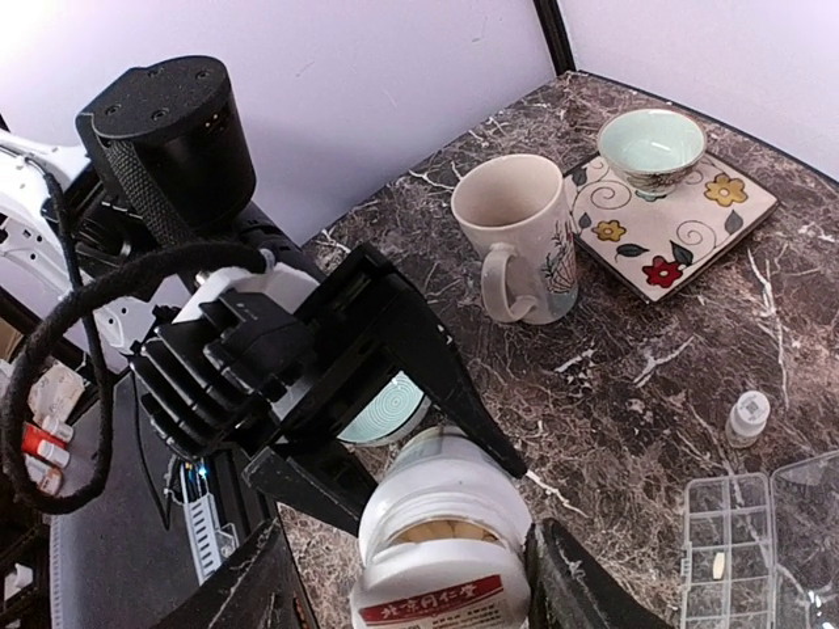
[request] When painting this scene from back to front, would the mug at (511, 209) be painted before the white plastic pill bottle at (447, 520)?
[reply] yes
[request] With two side-by-side cameras at this spot, which would have the smaller pixel offset between views: the white plastic pill bottle at (447, 520) or the mug?
[reply] the mug
[request] In a NumPy image array indexed as img[row, col] with row 0 at the top, is the row index of the mug larger than that of the white plastic pill bottle at (447, 520)?
[reply] no
[request] If the image is covered over from the bottom upward, is the white plastic pill bottle at (447, 520) hidden before the mug?
[reply] yes
